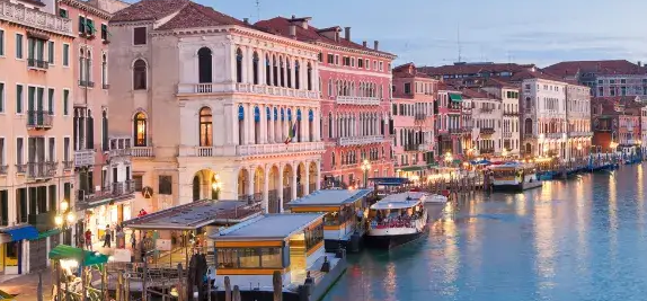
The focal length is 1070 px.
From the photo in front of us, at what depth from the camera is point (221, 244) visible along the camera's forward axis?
30.0 metres

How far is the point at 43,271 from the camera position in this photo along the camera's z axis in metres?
32.6

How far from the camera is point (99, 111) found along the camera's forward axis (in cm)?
3751

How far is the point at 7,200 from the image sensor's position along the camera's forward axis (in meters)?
31.3

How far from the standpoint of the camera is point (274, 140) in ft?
160

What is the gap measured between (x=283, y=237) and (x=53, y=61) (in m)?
9.43

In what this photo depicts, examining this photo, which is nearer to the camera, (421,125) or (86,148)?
(86,148)

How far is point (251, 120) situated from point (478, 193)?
31.7 meters

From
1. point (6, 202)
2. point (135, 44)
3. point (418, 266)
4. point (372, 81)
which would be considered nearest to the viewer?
point (6, 202)

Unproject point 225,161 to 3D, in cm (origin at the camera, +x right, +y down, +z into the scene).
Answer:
(-387, 42, 4491)

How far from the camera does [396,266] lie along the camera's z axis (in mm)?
39530

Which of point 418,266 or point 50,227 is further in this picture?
point 418,266

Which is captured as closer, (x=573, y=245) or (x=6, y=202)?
(x=6, y=202)

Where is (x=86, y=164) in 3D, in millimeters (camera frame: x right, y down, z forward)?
(-7405, 377, 35859)

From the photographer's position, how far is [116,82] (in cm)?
4677

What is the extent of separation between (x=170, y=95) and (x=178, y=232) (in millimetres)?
12883

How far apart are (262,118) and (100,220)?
11.3m

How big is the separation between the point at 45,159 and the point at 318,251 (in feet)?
28.8

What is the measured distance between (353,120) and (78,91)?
1069 inches

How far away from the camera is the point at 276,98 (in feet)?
161

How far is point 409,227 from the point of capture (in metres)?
45.4

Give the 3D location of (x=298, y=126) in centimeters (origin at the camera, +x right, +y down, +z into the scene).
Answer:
(-114, -114, 5167)

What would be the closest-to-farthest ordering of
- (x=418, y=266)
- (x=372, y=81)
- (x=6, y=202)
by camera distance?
(x=6, y=202) → (x=418, y=266) → (x=372, y=81)
